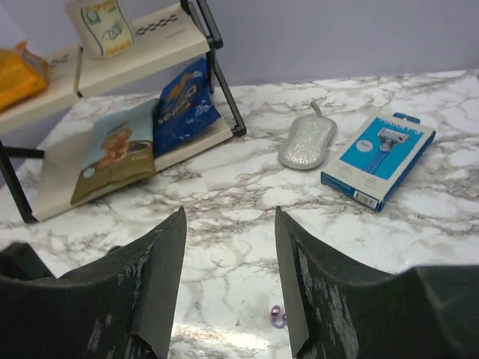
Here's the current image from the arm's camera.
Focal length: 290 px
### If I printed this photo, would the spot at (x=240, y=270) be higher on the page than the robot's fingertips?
nope

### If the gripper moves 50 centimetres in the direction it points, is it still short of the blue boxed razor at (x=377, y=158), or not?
nope

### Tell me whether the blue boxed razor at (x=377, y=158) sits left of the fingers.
nope

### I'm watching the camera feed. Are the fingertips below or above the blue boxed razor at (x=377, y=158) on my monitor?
below

